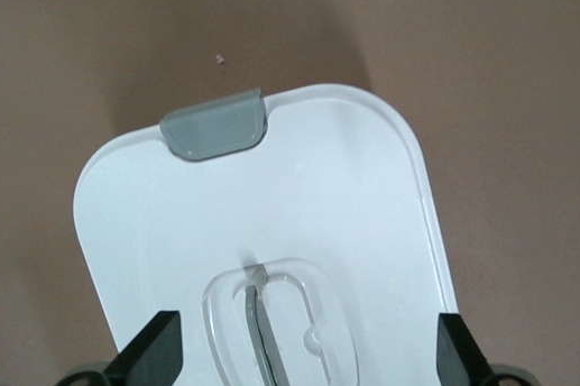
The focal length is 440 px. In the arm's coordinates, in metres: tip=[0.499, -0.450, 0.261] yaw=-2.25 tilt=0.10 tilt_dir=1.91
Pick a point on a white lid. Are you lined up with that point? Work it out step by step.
White lid: pixel (329, 198)
Spot straight below the gripper: (329, 241)
Offset right in the image: about 0.000 m
Offset up in the image: about 0.028 m
Image right, in the arm's axes = (cos(yaw), sin(yaw)) = (cos(-2.25), sin(-2.25)) = (-0.628, -0.778)
Image up, in the arm's axes = (-sin(yaw), cos(yaw)) = (0.778, -0.628)
Move = offset right * image right + offset up * image up = 0.000 * (-0.628, -0.778) + 0.028 * (0.778, -0.628) = (0.022, -0.018) m
New position = tip + move = (0.499, -0.450) + (0.022, -0.018) = (0.521, -0.468) m
Length of the move = sqrt(0.022^2 + (-0.018)^2) = 0.028 m
Lined up (within 0.02 m)? 0.028 >= 0.02, so no
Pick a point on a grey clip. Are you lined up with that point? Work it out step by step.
Grey clip: pixel (227, 125)
Spot straight below the gripper: (329, 241)
Offset right in the image: about -0.058 m
Offset up in the image: about 0.074 m
Image right, in the arm's axes = (cos(yaw), sin(yaw)) = (cos(-2.25), sin(-2.25)) = (-0.628, -0.778)
Image up, in the arm's axes = (-sin(yaw), cos(yaw)) = (0.778, -0.628)
Move = offset right * image right + offset up * image up = -0.058 * (-0.628, -0.778) + 0.074 * (0.778, -0.628) = (0.094, -0.001) m
New position = tip + move = (0.499, -0.450) + (0.094, -0.001) = (0.593, -0.451) m
Length of the move = sqrt(0.094^2 + (-0.001)^2) = 0.094 m
Lined up (within 0.02 m)? 0.094 >= 0.02, so no
